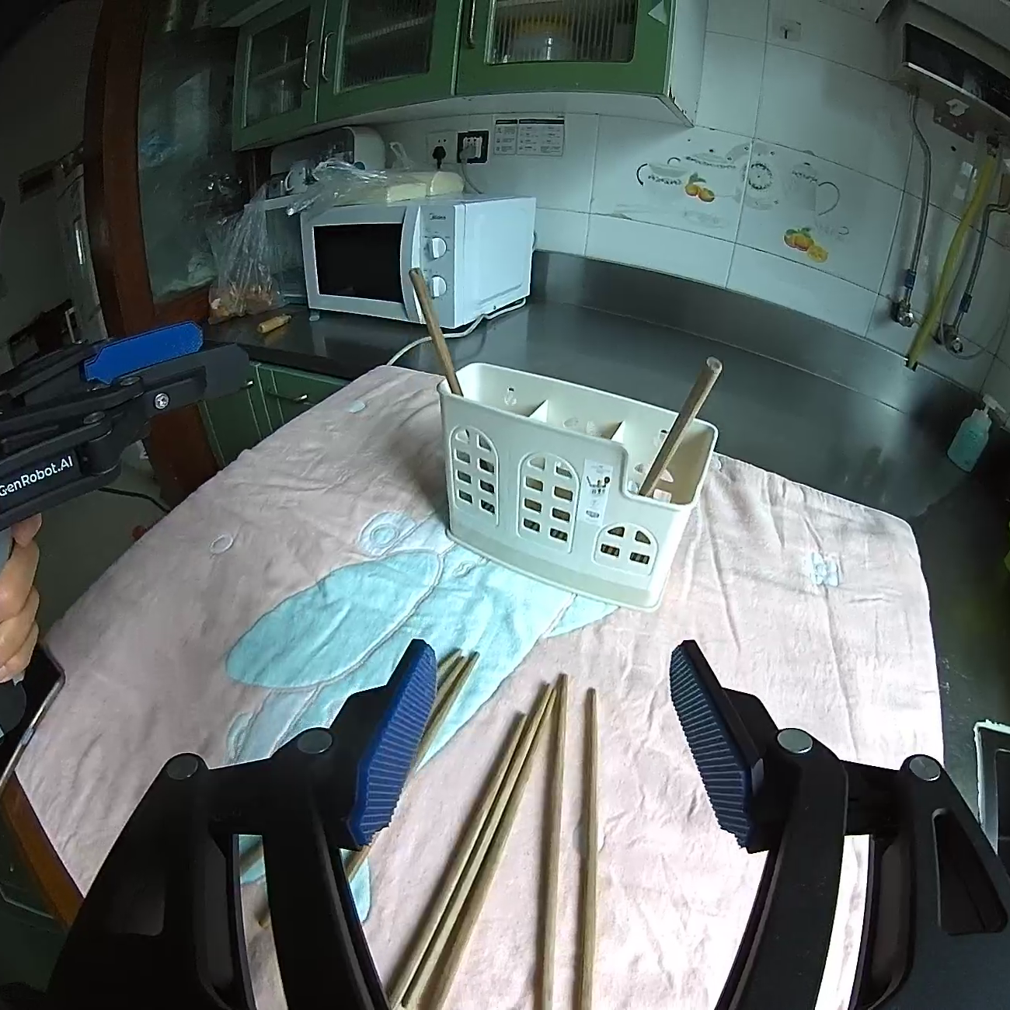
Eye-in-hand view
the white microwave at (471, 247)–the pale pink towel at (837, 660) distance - 832 mm
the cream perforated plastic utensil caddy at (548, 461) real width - 187 mm
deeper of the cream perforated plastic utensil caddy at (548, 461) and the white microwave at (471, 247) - the white microwave
